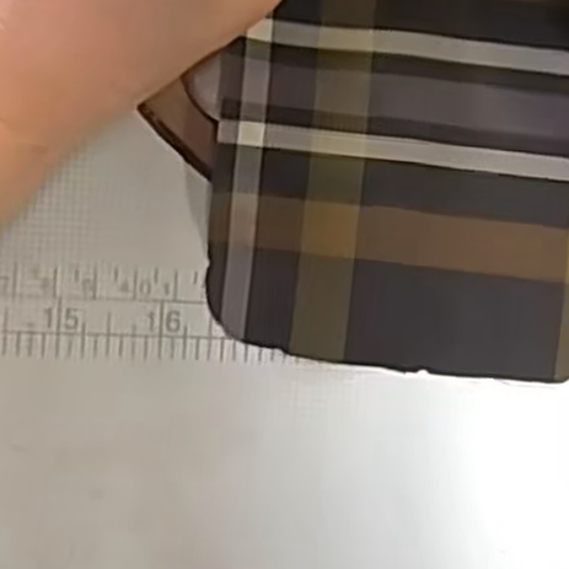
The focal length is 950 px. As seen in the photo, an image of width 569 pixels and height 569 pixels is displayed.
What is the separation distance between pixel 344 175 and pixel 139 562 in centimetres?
11.0

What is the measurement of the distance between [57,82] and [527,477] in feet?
0.49

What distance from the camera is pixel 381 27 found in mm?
239

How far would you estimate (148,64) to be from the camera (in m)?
0.21

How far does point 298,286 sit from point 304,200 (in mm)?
22

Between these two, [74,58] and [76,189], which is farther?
[76,189]

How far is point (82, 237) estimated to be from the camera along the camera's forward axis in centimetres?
24.9

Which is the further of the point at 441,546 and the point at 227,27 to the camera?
the point at 441,546

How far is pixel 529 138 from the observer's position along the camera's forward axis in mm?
238

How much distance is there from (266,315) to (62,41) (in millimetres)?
85

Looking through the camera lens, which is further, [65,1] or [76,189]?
[76,189]

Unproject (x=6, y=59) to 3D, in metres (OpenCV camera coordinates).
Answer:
(-0.058, -0.047, 0.204)

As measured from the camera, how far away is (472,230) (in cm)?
24.4

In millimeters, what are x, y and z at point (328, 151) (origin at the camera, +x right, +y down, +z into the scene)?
(11, -34, 239)

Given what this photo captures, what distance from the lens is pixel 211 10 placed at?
203 millimetres

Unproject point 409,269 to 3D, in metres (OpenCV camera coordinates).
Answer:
(0.033, -0.004, 0.244)

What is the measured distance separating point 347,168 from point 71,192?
0.07 meters

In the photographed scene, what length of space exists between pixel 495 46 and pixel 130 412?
0.13 metres

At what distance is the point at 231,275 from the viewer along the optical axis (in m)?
0.25

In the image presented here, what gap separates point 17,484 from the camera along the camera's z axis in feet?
0.82

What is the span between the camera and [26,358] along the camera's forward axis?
25.1cm
